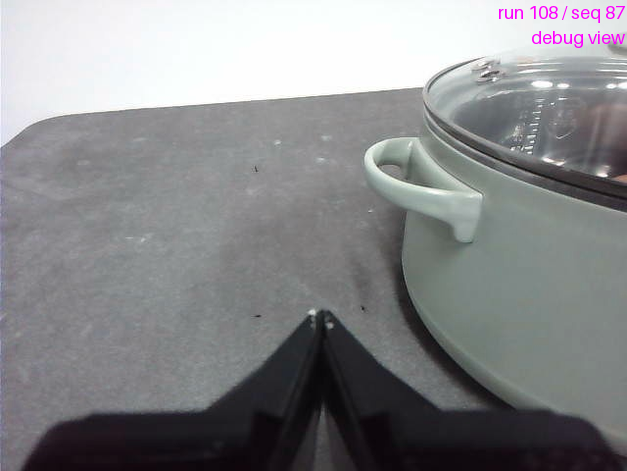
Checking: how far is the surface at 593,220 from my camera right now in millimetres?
Approx. 157 millimeters

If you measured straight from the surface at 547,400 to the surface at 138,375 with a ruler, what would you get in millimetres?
Approx. 221 millimeters

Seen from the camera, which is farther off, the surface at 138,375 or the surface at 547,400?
The surface at 138,375

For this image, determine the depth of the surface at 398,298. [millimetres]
Approx. 318 millimeters

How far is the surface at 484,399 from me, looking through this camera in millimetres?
Approx. 247 millimeters

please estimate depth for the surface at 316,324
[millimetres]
Approx. 119 millimeters

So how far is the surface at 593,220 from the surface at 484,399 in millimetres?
Approx. 131 millimeters

